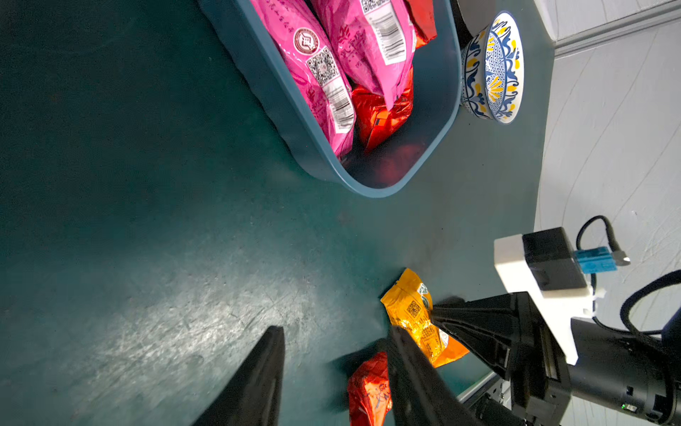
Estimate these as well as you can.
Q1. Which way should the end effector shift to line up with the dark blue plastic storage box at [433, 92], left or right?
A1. right

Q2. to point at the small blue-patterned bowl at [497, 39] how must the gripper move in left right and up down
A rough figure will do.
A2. 8 in right, 5 in up

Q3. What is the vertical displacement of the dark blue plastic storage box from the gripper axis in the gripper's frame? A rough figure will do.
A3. 3 in up

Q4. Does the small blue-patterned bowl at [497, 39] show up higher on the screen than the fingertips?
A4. yes

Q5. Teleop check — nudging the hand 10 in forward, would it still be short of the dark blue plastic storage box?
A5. no

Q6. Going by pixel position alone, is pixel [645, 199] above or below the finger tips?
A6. above

